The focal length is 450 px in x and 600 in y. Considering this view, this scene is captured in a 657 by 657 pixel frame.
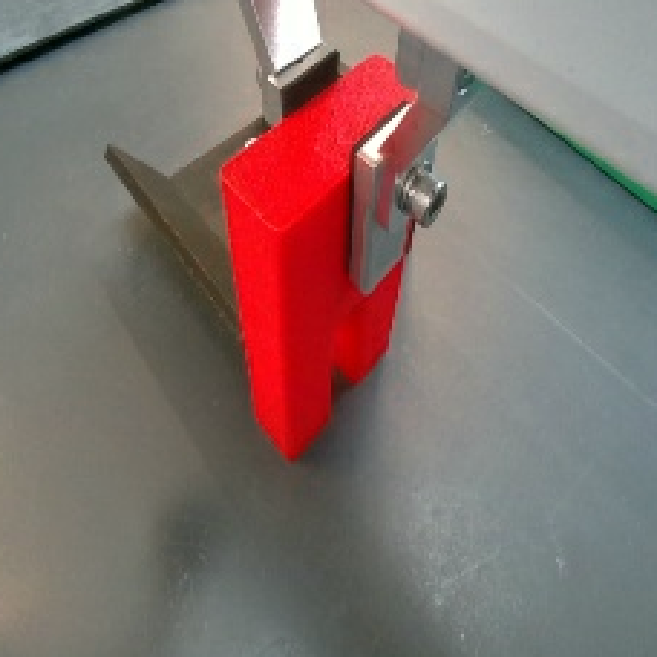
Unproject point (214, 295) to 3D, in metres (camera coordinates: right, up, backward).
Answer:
(-0.046, 0.010, -0.181)

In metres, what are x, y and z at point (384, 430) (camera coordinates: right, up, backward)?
(0.024, -0.033, -0.193)

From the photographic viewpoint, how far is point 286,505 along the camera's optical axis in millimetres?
178

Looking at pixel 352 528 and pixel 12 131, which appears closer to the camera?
pixel 352 528

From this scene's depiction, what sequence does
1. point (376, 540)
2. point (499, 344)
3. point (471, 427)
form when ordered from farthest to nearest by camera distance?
point (499, 344) > point (471, 427) > point (376, 540)

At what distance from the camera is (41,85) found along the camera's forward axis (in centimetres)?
31.2

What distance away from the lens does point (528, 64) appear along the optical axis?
67mm

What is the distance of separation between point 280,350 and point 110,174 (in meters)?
0.184

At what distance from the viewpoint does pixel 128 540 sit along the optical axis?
17.1 centimetres

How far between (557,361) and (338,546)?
0.120 meters

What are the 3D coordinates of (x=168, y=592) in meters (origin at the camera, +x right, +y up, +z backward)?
(-0.058, -0.072, -0.163)

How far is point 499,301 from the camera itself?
0.742ft

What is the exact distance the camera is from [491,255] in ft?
0.787

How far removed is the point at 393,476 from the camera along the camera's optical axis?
0.603 feet

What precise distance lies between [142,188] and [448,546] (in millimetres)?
176

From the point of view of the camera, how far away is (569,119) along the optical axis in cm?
6.6

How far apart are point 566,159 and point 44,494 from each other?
0.308 meters

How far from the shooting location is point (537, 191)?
264mm

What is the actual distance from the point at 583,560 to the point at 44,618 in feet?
0.645

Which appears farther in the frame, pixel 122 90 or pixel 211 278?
pixel 122 90

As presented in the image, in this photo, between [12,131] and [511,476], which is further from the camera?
[12,131]

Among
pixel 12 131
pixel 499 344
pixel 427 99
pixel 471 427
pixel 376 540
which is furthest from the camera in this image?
pixel 12 131

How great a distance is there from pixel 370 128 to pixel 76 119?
25.0 cm
